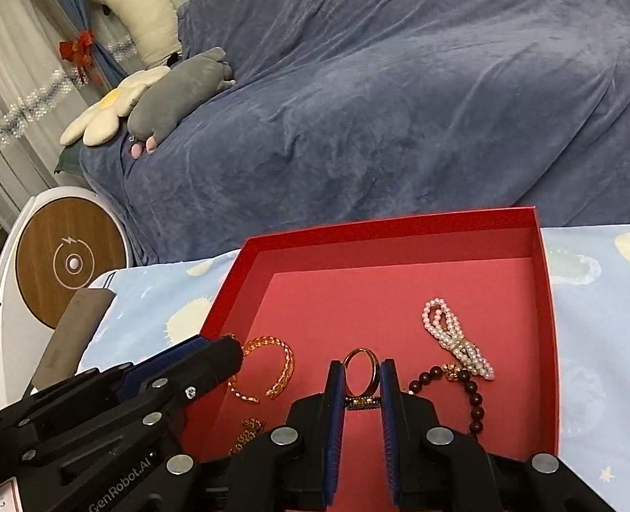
Prompt: Of the two, the spot at column 340, row 165 and the spot at column 451, row 157, which one is farther back?
Response: The spot at column 340, row 165.

Prompt: please estimate depth for the spot at column 587, row 275
Give it in centimeters. Roughly is fine.
Response: 19 centimeters.

Prompt: Range to the spot at column 210, row 498? Give it in centimeters. Roughly is fine.
Response: 6 centimeters.

